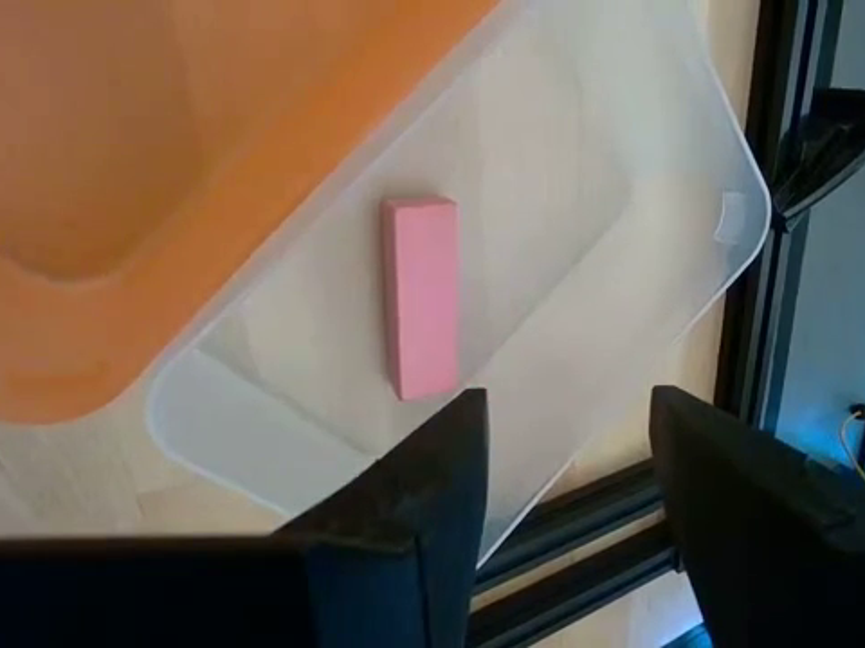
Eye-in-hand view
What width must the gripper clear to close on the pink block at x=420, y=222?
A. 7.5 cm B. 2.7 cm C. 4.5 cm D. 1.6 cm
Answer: B
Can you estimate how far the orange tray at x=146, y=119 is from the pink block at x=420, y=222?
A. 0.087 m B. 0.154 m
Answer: A
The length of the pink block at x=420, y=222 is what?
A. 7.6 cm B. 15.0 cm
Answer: A
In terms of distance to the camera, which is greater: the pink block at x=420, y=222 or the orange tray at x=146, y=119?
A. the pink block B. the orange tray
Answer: A
